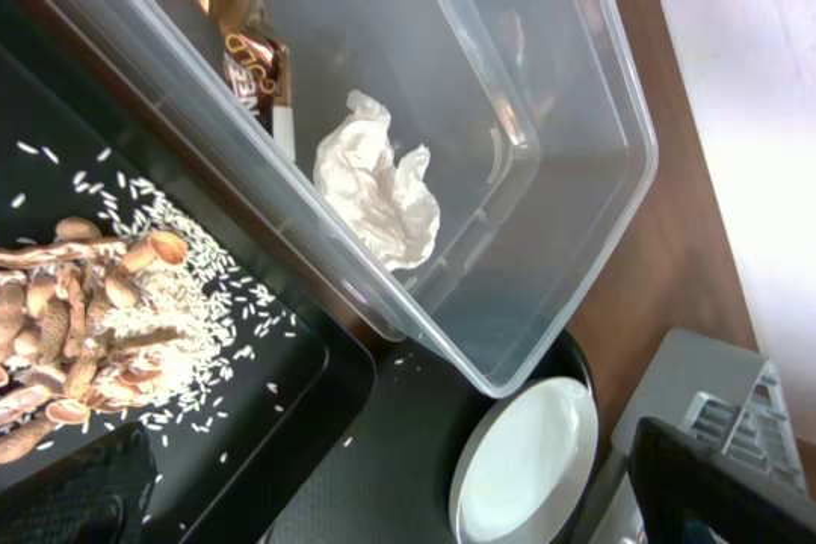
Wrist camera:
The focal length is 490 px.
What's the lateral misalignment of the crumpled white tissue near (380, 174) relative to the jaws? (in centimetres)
0.8cm to the left

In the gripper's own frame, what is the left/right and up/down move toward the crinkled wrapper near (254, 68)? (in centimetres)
6.2cm to the left and 5.8cm up

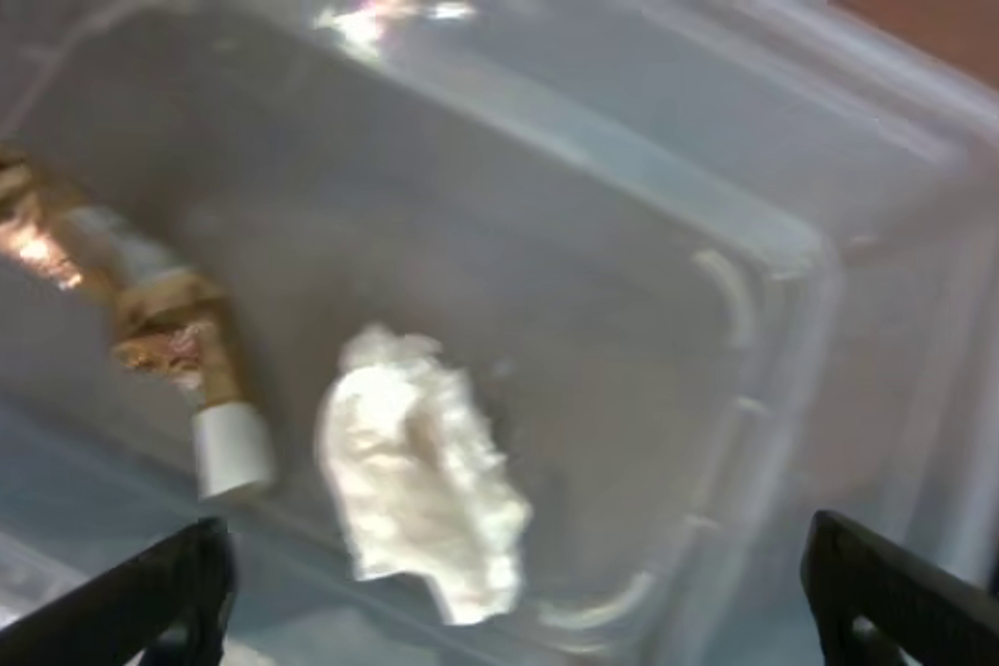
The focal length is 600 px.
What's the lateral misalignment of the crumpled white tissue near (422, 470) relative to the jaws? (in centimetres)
2.8cm to the left

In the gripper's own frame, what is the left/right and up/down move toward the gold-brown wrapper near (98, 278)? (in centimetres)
13.2cm to the left and 0.6cm up

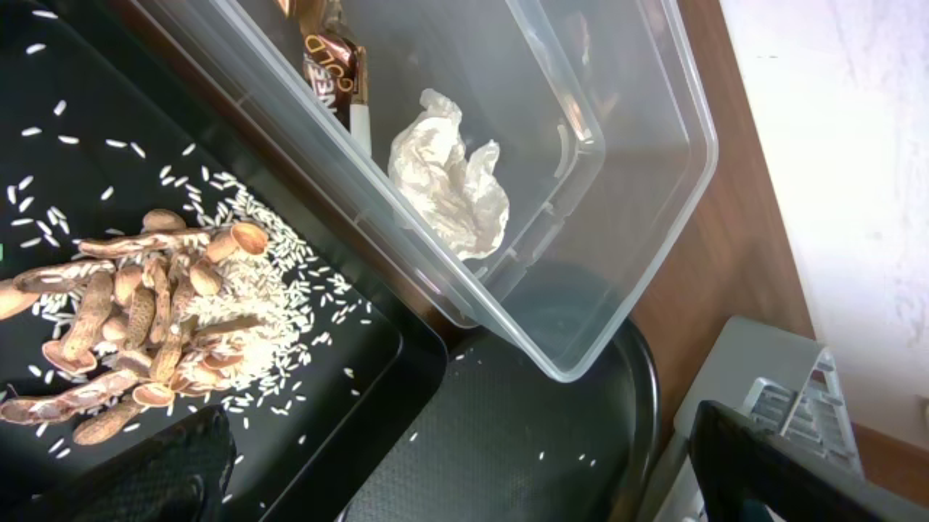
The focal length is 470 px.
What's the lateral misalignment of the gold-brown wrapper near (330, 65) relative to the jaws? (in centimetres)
6.2cm to the left

